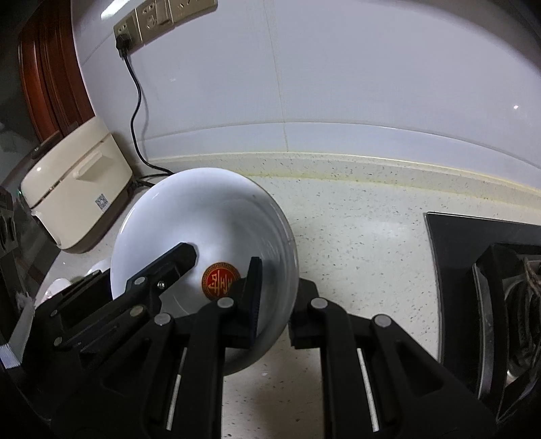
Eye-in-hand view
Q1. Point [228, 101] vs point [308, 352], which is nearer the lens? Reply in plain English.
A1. Closer: point [308, 352]

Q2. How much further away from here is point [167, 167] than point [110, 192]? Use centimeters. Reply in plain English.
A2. Depth difference is 13 cm.

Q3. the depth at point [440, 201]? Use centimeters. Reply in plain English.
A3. That's 28 cm.

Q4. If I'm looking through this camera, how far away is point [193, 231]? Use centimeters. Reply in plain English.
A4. That's 14 cm.

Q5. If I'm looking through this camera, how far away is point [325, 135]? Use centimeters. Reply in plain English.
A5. About 32 cm from the camera.

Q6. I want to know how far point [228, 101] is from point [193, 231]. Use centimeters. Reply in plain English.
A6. Estimated: 27 cm.

